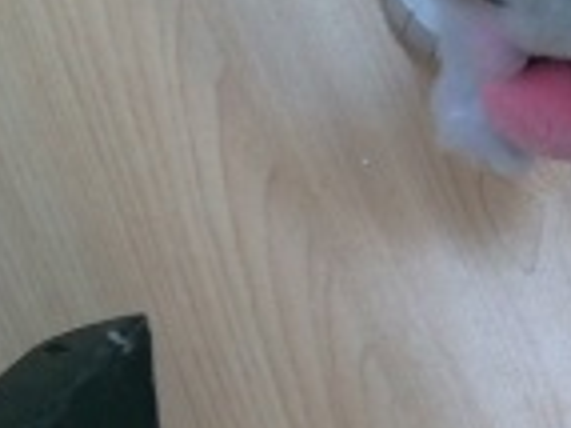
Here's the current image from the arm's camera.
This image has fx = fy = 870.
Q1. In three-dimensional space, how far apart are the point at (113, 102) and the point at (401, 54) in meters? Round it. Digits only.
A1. 0.08

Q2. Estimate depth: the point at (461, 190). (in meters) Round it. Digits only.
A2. 0.24

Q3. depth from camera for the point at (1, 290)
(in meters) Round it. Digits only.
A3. 0.24

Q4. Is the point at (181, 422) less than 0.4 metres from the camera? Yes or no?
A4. yes

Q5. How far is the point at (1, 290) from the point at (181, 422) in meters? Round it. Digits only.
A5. 0.06

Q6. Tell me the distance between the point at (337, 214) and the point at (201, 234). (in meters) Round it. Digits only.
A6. 0.04

